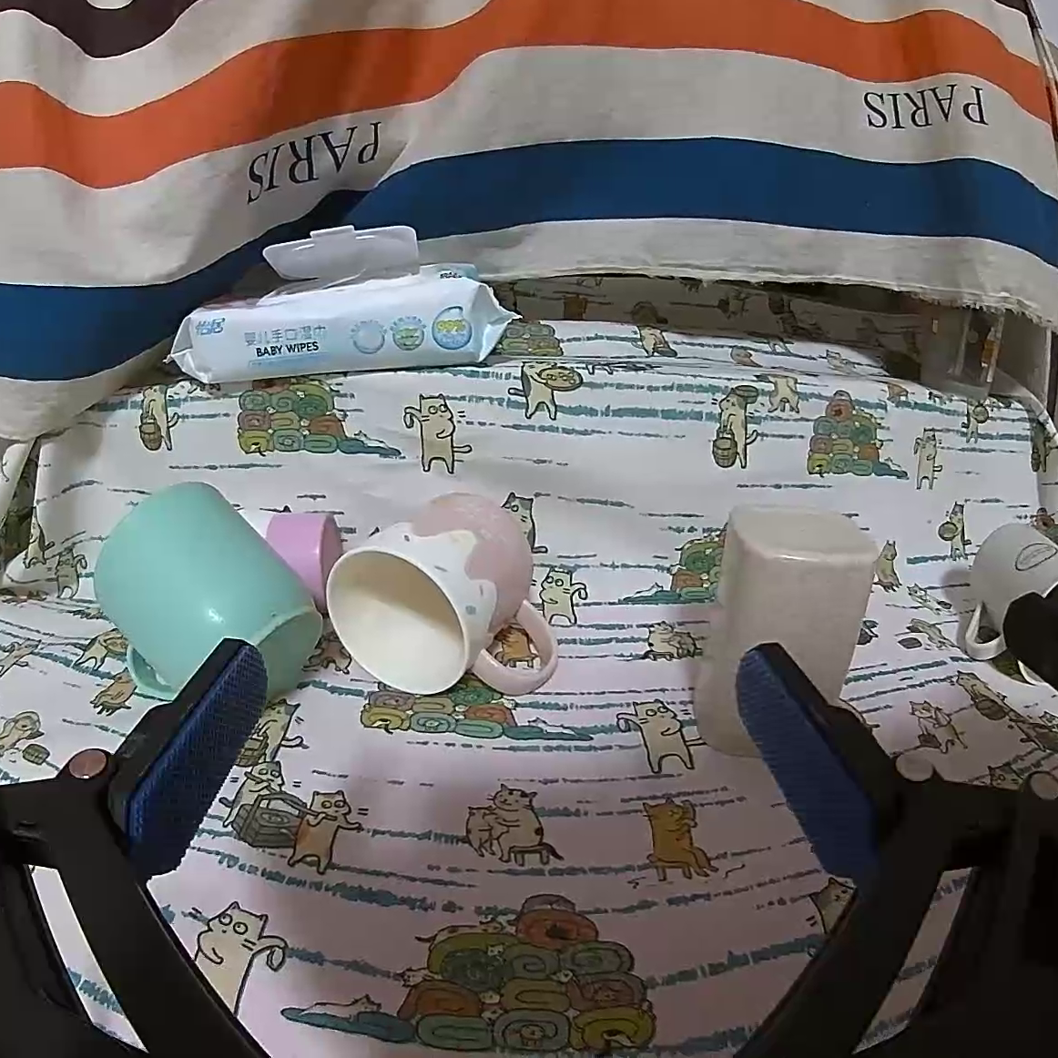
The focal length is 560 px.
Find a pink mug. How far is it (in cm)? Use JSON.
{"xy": [456, 554], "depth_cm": 25.8}
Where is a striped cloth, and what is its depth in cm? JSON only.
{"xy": [760, 77], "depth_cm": 30.2}
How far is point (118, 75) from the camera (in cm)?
22.6
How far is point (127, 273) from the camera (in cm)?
26.6
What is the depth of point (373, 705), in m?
0.26
